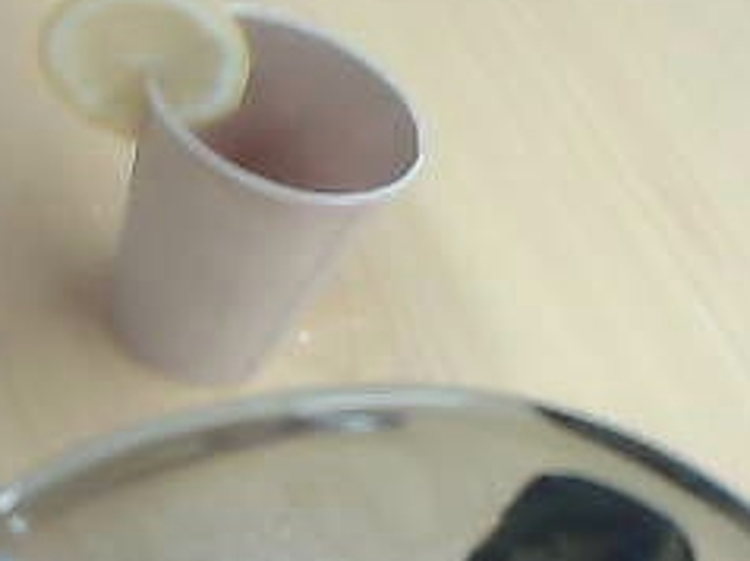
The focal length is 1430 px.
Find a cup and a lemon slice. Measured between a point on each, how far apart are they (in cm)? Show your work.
Cup: pixel (247, 206), depth ≈ 36.0 cm
Lemon slice: pixel (121, 45), depth ≈ 35.3 cm
Offset in the image plane ≈ 4.9 cm
Depth offset = 36.0 - 35.3 = 0.7 cm
Distance = √(offset in the image plane² + depth offset²) = √(4.9² + 0.7²) = 4.9 cm
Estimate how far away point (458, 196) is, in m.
0.537
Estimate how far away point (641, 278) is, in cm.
55.5
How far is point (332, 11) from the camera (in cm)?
57.8
